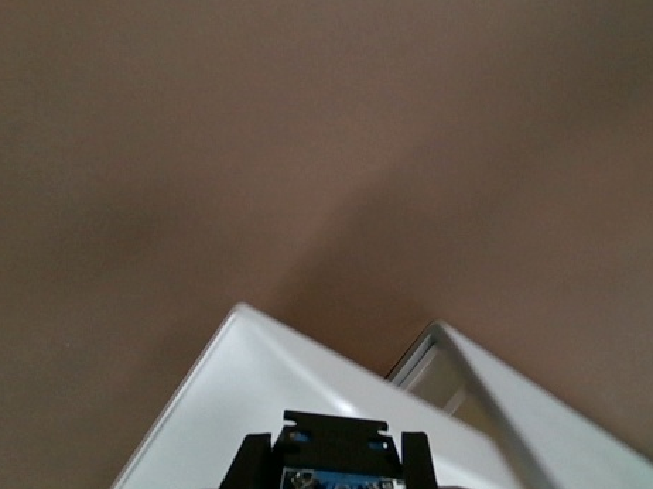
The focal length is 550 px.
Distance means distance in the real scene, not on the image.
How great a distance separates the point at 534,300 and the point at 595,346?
0.083 m

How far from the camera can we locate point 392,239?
16.64 inches

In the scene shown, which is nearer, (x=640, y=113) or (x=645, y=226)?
(x=640, y=113)

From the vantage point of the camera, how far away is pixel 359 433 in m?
0.156

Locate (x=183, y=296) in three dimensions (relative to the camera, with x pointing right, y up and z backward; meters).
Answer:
(-0.107, -0.039, -0.419)

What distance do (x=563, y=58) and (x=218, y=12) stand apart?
0.245m

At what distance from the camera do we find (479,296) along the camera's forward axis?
44.6 centimetres

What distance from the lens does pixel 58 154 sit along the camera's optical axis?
379 mm

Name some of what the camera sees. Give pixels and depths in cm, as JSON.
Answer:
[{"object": "white drawer", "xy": [339, 373], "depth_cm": 26.6}]

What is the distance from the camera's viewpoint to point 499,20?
37.9cm

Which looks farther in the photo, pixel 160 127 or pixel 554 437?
pixel 160 127

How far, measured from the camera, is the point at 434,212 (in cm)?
41.9

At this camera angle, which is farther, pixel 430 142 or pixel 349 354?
pixel 349 354

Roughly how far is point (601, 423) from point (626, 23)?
358mm

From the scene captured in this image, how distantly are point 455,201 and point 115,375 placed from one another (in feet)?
0.971

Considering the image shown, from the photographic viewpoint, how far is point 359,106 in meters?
0.389

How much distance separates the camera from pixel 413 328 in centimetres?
44.9

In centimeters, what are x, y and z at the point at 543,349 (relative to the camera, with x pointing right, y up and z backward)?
(19.3, -9.4, -47.0)
